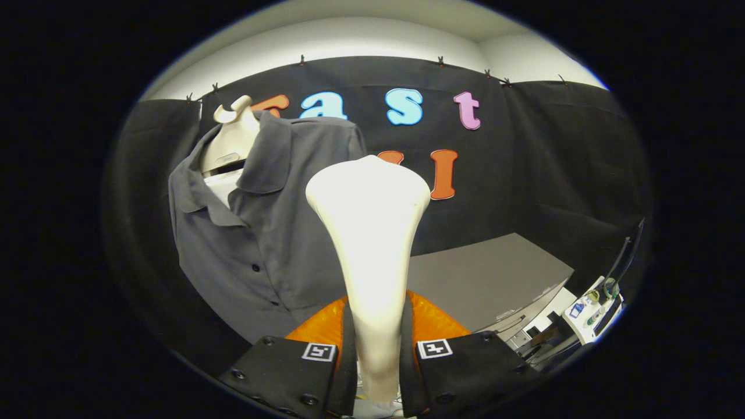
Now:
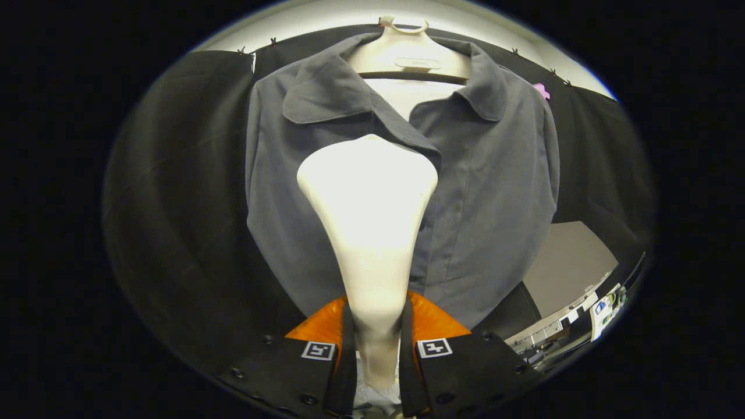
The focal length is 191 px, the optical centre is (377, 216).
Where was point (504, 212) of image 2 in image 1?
[312, 254]
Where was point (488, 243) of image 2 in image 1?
[311, 279]
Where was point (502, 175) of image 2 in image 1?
[296, 227]
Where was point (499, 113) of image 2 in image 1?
[284, 180]
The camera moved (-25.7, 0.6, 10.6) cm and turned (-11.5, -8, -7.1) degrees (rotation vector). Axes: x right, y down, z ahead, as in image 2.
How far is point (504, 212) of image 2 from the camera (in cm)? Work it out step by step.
Same point in image 1: (312, 254)
Lens distortion: too large to triangulate
Depth ≈ 23.3 cm
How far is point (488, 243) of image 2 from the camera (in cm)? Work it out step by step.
Same point in image 1: (311, 279)
Lens distortion: too large to triangulate
Depth ≈ 25.3 cm
